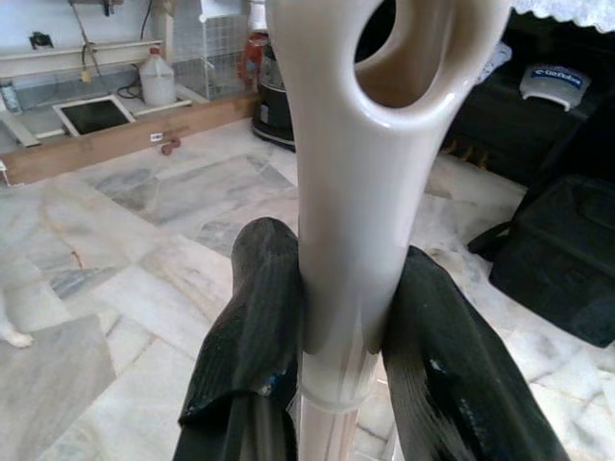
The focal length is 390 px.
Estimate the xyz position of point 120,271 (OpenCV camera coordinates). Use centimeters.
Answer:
(-52.6, 12.0, 106.0)

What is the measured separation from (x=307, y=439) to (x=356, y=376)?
0.139 feet

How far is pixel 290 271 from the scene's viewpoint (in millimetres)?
79

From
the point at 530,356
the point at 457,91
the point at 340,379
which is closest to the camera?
the point at 457,91

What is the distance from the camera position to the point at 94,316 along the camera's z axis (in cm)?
94.4

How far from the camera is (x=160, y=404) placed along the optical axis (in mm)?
808

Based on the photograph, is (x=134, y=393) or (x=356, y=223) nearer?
(x=356, y=223)

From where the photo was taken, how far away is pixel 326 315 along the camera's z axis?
0.08 meters

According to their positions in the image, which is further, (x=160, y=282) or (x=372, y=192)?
(x=160, y=282)

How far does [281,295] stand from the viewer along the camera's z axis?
0.234ft

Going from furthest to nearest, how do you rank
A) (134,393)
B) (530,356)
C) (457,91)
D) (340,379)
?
(530,356), (134,393), (340,379), (457,91)

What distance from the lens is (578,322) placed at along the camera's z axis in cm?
106.9

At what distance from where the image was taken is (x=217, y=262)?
3.707 feet

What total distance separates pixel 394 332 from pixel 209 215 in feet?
4.13

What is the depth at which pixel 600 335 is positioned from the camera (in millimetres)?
1062

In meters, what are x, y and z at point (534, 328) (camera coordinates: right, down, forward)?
(0.622, 0.286, 1.094)

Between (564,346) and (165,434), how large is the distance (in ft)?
3.35

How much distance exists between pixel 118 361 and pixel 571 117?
1.40 metres

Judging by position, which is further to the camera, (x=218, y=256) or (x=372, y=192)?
(x=218, y=256)

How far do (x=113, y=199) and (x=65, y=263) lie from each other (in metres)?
0.30

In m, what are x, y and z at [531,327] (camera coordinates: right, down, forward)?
(0.615, 0.281, 1.096)

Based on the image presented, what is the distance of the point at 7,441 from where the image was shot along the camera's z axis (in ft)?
2.40

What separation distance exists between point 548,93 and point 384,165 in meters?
1.40
